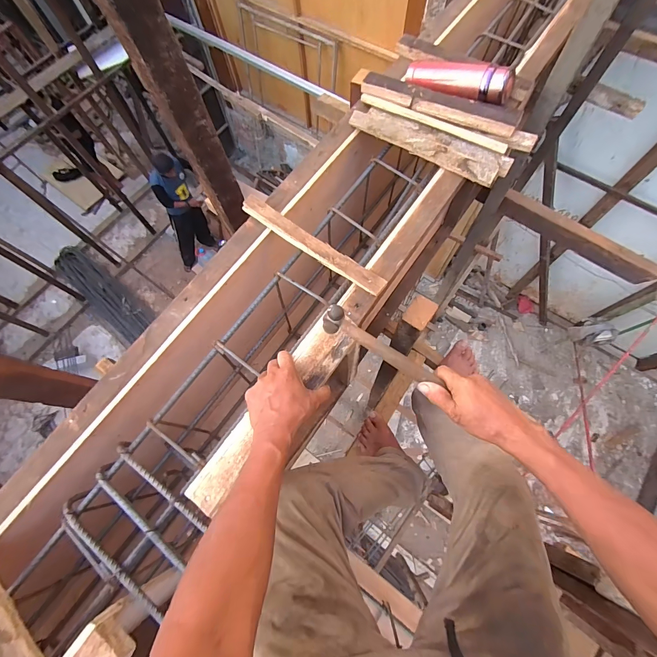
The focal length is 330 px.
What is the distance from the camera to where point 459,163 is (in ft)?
2.185

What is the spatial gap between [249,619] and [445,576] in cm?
35.5

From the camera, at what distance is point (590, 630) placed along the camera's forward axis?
3.685 feet

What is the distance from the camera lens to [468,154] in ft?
2.199

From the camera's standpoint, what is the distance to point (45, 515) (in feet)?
1.800

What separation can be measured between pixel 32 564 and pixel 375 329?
0.858m

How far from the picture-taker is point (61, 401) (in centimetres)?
78.1

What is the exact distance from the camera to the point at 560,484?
0.361 metres

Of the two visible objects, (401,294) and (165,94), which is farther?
(401,294)

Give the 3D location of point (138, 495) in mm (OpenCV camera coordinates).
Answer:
(-403, 356, 694)

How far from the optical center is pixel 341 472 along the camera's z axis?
24.15 inches

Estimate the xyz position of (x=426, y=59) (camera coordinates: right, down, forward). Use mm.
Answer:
(231, -636, 772)

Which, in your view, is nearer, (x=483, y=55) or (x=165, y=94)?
(x=165, y=94)

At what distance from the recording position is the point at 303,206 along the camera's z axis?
72.7cm

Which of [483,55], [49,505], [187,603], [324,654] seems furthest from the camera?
[483,55]

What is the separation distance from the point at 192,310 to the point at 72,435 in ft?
0.924

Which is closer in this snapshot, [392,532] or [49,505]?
[49,505]

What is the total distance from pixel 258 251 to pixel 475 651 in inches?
27.32

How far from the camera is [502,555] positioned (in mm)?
468

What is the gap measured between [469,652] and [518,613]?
0.274 feet

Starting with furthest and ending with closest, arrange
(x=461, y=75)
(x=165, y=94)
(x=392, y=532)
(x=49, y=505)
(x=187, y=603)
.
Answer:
(x=392, y=532), (x=461, y=75), (x=165, y=94), (x=49, y=505), (x=187, y=603)

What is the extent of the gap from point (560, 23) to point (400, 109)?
0.466 m

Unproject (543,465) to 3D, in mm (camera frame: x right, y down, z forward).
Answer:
(247, 158, 375)
